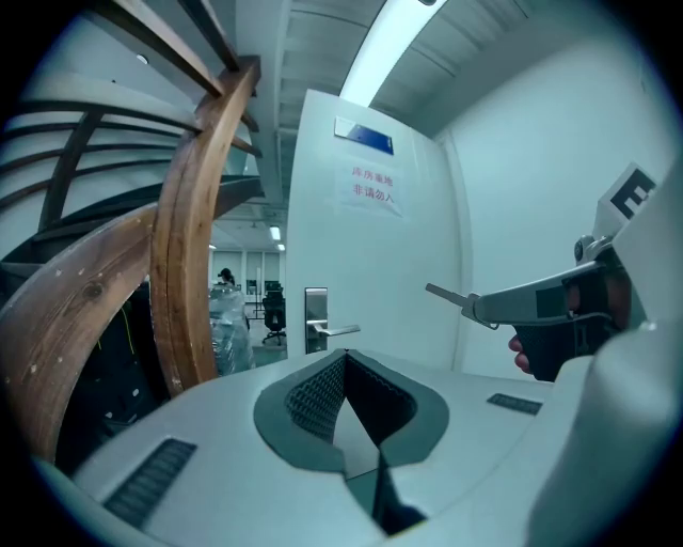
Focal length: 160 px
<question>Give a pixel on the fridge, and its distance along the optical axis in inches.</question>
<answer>I can't tell, because I don't see any fridge.</answer>
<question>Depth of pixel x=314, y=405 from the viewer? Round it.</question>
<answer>About 3 in</answer>
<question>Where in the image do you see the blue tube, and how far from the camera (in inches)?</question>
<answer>I can't answer that: there isn't a blue tube in the photo.</answer>
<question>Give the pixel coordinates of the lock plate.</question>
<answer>x=315, y=319</answer>
